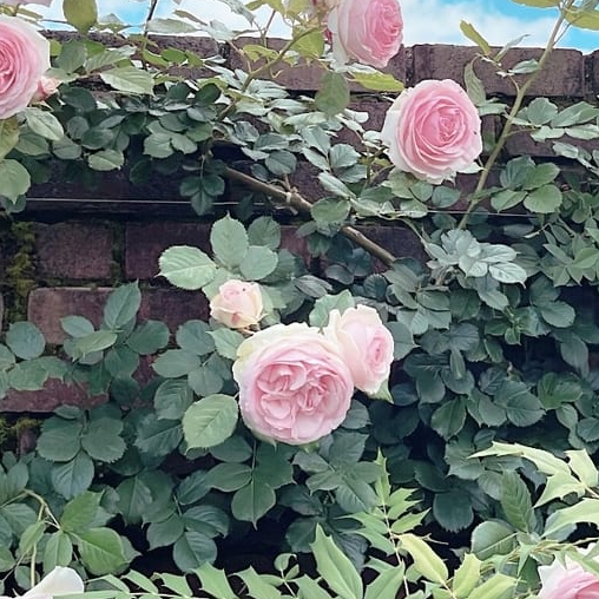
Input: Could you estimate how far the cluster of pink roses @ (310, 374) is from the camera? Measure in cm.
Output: 124
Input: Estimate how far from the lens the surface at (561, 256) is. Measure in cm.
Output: 151
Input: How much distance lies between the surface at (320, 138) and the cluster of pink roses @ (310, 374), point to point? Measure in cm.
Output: 32
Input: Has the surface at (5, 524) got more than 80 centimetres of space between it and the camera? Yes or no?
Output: yes
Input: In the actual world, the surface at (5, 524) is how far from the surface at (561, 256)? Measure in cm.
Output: 61
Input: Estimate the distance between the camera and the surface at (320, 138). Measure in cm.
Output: 149
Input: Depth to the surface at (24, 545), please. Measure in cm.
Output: 132
